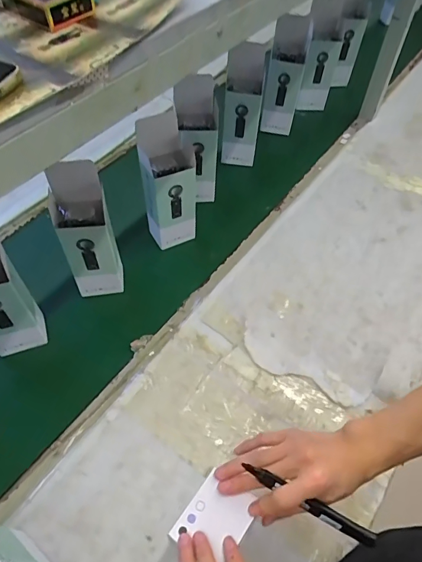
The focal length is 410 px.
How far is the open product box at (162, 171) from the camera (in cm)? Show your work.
Edge pixels: (160, 113), (179, 244)
Physical size ~ 25.0 cm
Size in pixels = sqrt((179 - 160)**2 + (244 - 113)**2) = 132 px
Distance = focal length * physical size / size in pixels = 410 * 25.0 / 132 = 77.7 cm
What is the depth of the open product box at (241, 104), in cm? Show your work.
Edge pixels: (248, 41), (238, 166)
Physical size ~ 28.4 cm
Size in pixels = sqrt((248 - 238)**2 + (166 - 41)**2) = 125 px
Distance = focal length * physical size / size in pixels = 410 * 28.4 / 125 = 93.2 cm
